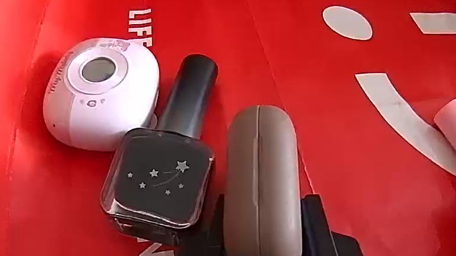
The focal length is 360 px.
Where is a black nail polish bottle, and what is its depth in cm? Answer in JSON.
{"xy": [157, 180], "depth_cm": 11.1}
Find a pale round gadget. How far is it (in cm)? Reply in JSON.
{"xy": [101, 93], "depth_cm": 12.4}
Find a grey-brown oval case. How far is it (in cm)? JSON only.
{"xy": [261, 194], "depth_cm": 8.8}
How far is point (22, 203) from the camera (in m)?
0.10
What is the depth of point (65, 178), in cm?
12.3
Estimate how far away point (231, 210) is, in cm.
8.8
